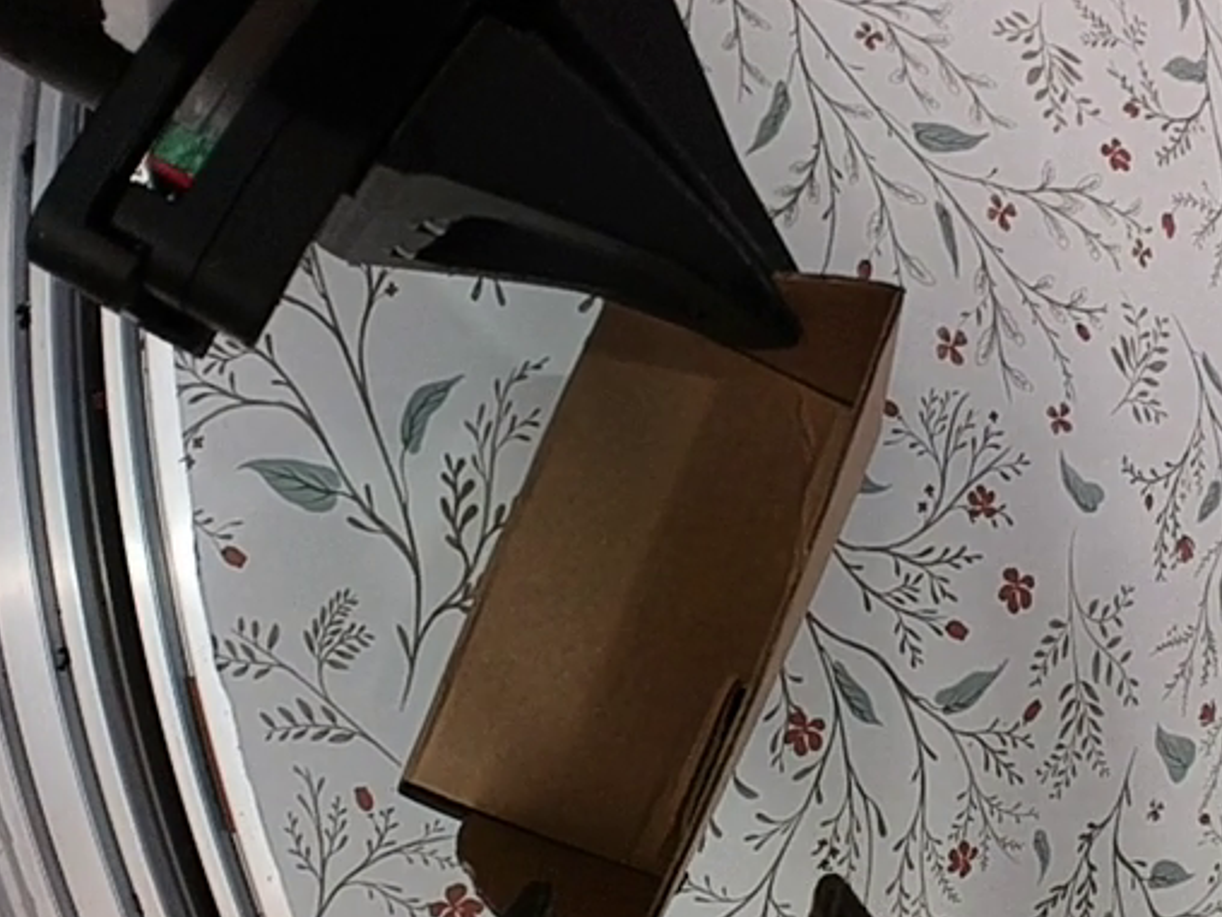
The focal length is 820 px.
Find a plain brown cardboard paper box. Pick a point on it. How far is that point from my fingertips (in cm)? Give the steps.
Where the fingertips would meet: pixel (682, 915), depth ≈ 9.3 cm
Plain brown cardboard paper box: pixel (681, 506), depth ≈ 16.1 cm
Ahead = object depth − fingertip depth = 16.1 − 9.3 = 6.8 cm
Right of the fingertips ≈ 0.1 cm
Down from the fingertips ≈ -5.0 cm
Distance = √(ahead² + right² + down²) = √(6.8² + 0.1² + (-5.0)²) = 8.4 cm
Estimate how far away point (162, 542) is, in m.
0.24
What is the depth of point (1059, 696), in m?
0.29
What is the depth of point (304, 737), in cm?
23.6
